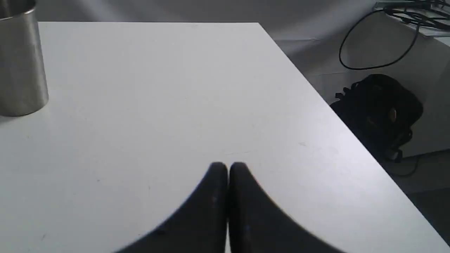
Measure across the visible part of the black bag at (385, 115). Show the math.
Physical span: about 35.0 cm
Endpoints: (356, 82), (407, 141)
Span in the image = sqrt((407 - 356)^2 + (141 - 82)^2) = 78 px
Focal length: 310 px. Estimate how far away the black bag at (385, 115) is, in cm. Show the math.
Depth = focal length * physical span / span in the image = 310 * 35.0 / 78 = 139.1 cm
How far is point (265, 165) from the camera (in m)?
0.371
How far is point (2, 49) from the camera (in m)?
0.333
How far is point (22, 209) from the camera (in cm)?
27.9
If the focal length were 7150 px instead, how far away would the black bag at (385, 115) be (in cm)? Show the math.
Depth = focal length * physical span / span in the image = 7150 * 35.0 / 78 = 3208.3 cm
